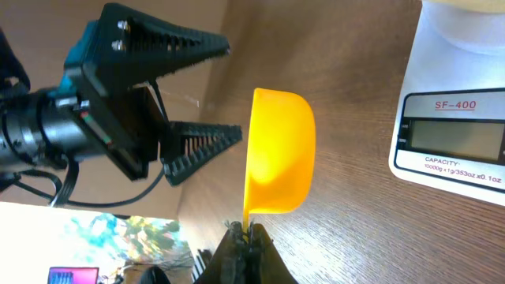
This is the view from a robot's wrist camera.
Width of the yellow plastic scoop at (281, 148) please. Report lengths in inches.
1.1 in
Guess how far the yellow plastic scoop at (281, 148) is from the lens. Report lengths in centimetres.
10.5 cm
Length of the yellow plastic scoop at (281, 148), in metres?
0.054 m
